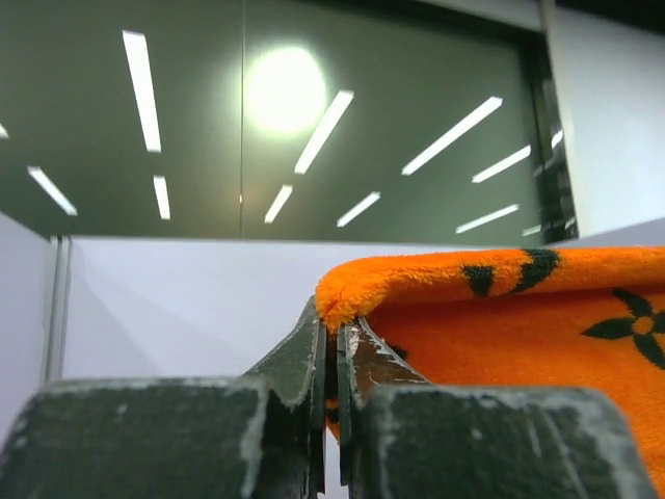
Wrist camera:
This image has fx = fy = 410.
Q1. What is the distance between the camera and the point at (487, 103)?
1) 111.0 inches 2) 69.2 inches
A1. 2)

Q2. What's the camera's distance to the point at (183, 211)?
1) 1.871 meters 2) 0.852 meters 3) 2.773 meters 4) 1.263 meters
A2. 4)

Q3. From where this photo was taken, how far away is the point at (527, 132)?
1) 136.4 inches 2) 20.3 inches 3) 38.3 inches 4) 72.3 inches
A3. 4)

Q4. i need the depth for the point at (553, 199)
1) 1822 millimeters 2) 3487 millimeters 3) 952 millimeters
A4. 1)

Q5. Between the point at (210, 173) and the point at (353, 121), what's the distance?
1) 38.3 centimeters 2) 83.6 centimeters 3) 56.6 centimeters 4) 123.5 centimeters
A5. 3)

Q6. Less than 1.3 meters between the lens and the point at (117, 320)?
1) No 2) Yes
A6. 2)

